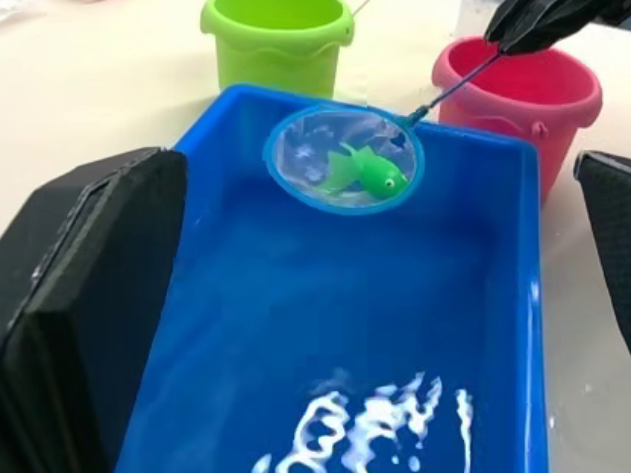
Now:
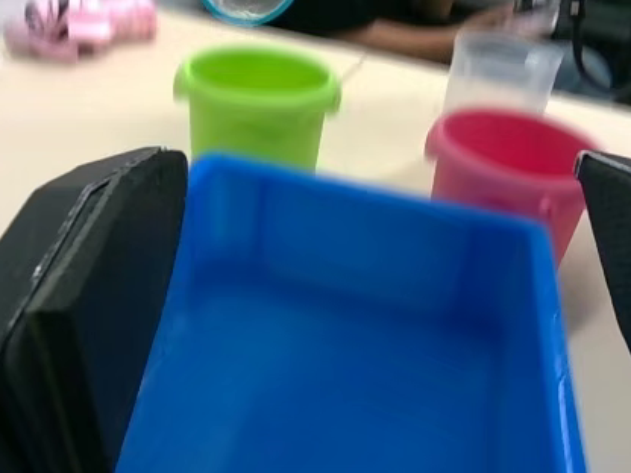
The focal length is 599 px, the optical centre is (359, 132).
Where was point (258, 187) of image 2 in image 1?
[278, 114]
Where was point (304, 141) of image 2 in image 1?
[320, 70]
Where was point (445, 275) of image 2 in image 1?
[444, 190]
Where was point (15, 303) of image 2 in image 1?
on the gripper
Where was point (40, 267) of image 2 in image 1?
on the gripper
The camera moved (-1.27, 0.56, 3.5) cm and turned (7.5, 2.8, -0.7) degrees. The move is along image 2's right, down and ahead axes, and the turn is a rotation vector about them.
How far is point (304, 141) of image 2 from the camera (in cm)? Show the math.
Match in image 1: (320, 70)
Lens distortion: small
Corrected for the turn = (320, 70) rotated by (-7.5, -2.8, 0.7) degrees = (291, 148)
Parallax in x = 291 - 304 = -13 px
Pixels from centre = 291 - 359 = -68 px
Depth = (focal length × move right - pixels from centre × move ahead) / parallax = (599 × (-1.27) - (-68) × 3.5) / (-13) = (-760.73 - (-238)) / (-13) = -522.73 / (-13) = 40.2 cm
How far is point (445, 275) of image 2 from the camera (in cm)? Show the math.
Match in image 1: (444, 190)
Lens distortion: small
Corrected for the turn = (444, 190) rotated by (-7.5, -2.8, 0.7) degrees = (415, 271)
Parallax in x = 415 - 445 = -30 px
Pixels from centre = 415 - 359 = 56 px
Depth = (focal length × move right - pixels from centre × move ahead) / parallax = (599 × (-1.27) - 56 × 3.5) / (-30) = (-760.73 - 196) / (-30) = -956.73 / (-30) = 31.9 cm
